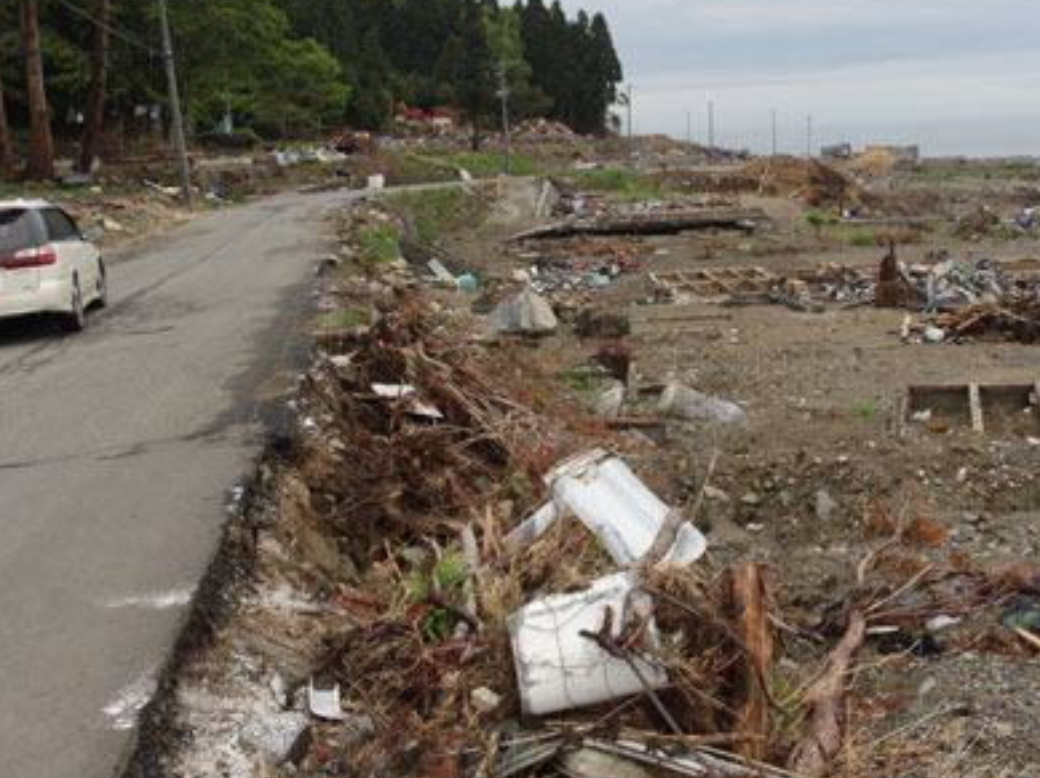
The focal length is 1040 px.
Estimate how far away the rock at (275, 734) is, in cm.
421.1
